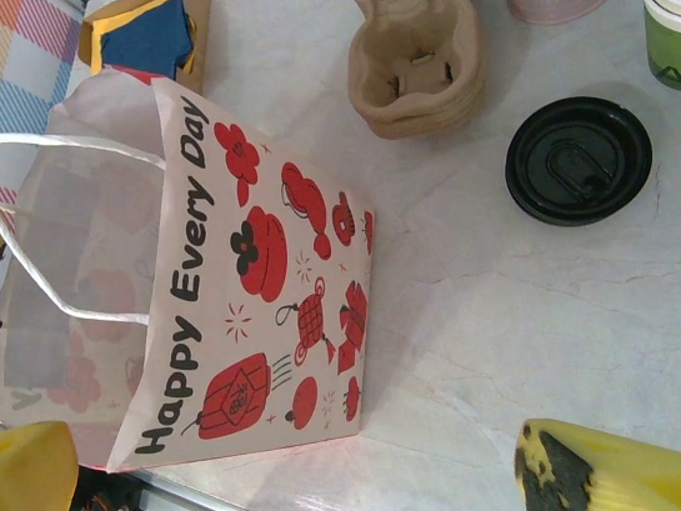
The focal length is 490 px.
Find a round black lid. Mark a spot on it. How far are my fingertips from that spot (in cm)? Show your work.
Where the fingertips would meet: pixel (294, 445), depth ~ 9.3 cm
Round black lid: pixel (577, 159), depth ~ 36.1 cm
Forward = object depth - fingertip depth = 36.1 - 9.3 = 26.8 cm
Right of the fingertips ~ 21.4 cm
Down from the fingertips ~ -11.0 cm
Distance = sqrt(forward**2 + right**2 + down**2) = sqrt(26.8**2 + 21.4**2 + (-11.0)**2) = 36.0 cm
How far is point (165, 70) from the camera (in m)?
0.64
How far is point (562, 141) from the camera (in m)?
0.36
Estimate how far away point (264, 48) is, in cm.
60.0
